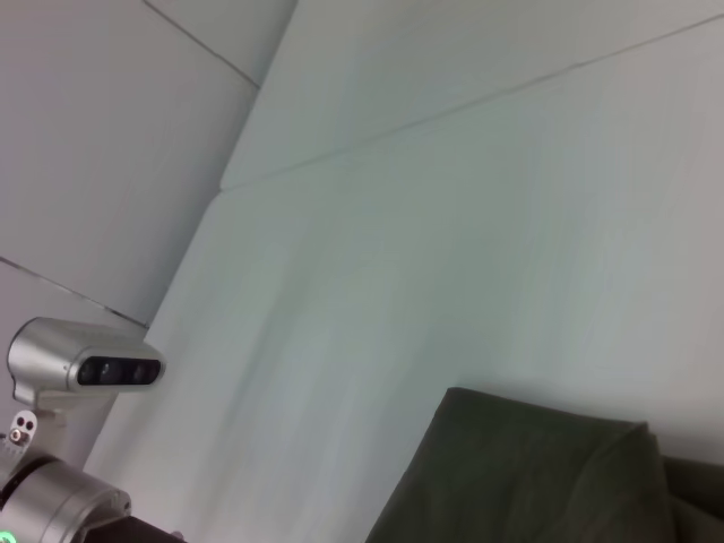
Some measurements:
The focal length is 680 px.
1. Depth to the shirt at pixel 543,476, please. (Unit: cm) Leave out the unit.
34.7
2. Report the depth value at point 377,429. (Unit: cm) Leave out the unit.
48.9
3. Distance to point 41,112 exceeds distance to point 556,183 by how much (cm)? Leave out the unit.
44.5
4. Nearer to camera: point 184,242, or point 299,501?
point 299,501
5. depth from camera for point 106,278
(Unit: cm) Leave out the unit.
97.6
